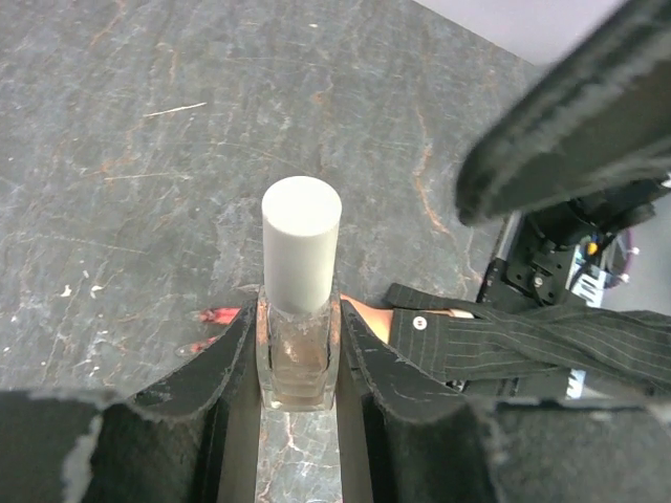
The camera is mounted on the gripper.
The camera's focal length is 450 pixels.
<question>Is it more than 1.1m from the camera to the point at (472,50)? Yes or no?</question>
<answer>No.</answer>
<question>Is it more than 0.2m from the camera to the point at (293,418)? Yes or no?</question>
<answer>Yes.</answer>
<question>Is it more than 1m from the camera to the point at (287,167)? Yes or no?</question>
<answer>No.</answer>
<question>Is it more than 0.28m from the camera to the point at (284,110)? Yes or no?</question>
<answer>Yes.</answer>
